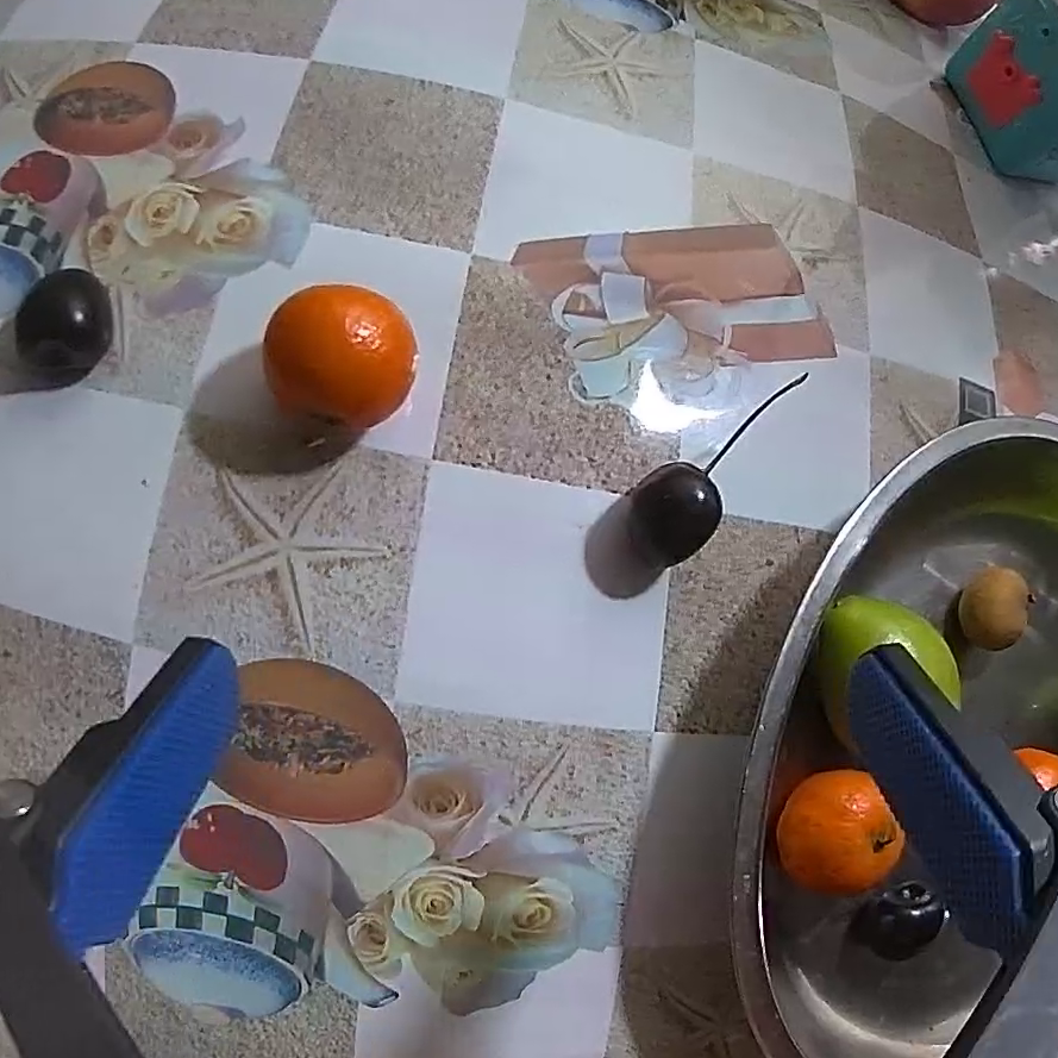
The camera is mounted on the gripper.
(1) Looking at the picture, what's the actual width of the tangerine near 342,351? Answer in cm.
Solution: 3.6cm
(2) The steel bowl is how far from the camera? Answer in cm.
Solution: 21.3cm
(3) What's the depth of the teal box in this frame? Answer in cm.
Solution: 24.3cm
